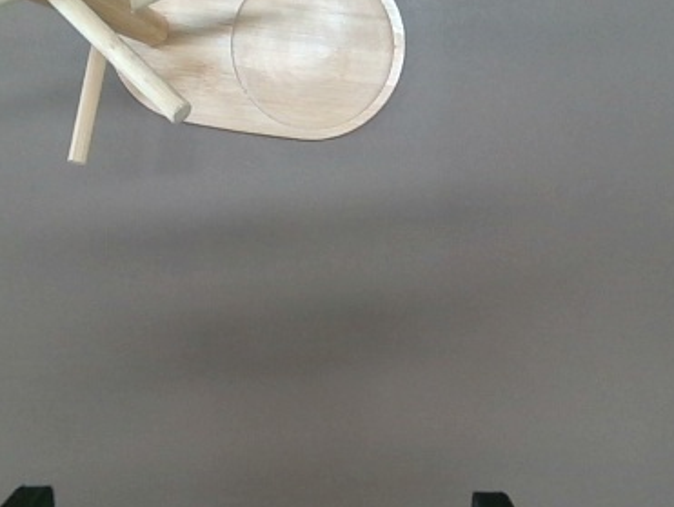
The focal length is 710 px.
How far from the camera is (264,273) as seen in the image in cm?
55.5

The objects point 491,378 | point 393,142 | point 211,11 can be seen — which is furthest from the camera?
point 491,378

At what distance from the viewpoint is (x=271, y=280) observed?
0.557 metres

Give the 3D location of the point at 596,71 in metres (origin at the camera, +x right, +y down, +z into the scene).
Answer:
(0.197, -0.139, 0.538)

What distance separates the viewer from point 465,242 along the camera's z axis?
0.560 meters

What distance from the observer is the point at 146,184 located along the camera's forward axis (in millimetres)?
535

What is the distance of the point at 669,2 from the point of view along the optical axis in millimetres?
530

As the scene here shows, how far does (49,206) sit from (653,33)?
1.571 feet

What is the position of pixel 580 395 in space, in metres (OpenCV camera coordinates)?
(0.202, 0.117, 0.594)

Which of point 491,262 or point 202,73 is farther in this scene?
point 491,262

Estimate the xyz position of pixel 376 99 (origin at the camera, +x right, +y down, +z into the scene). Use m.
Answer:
(0.029, -0.115, 0.523)

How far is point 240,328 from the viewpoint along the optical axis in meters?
0.564

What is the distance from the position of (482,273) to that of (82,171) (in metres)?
0.322

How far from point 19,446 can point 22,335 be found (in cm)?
9.6

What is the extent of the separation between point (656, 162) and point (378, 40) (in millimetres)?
238

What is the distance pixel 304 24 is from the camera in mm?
512

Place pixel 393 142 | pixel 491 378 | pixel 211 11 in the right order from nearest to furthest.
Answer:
pixel 211 11, pixel 393 142, pixel 491 378

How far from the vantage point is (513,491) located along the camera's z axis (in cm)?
60.9

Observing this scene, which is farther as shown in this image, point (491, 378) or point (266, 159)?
point (491, 378)

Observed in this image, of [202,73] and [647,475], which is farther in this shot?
[647,475]

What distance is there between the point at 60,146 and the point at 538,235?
377mm

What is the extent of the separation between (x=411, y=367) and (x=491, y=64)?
9.73 inches

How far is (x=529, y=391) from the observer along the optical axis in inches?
23.24
